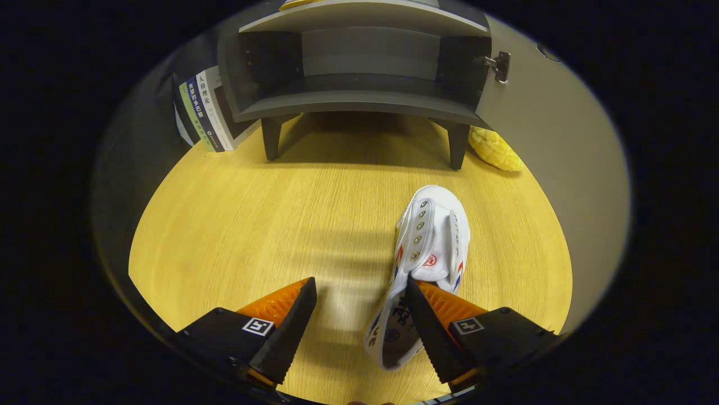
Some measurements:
Need to know the nearer one: point (337, 133) or point (376, 241).
point (376, 241)
How far away from the viewer does point (322, 272) sit?
18.9 cm
Point (269, 151): how much farther than point (419, 97)?
7.3 cm
What's the distance to point (327, 262) from the camera position?
19.6 cm
How far into the scene is point (339, 265), counting from the camera?
19.4 cm
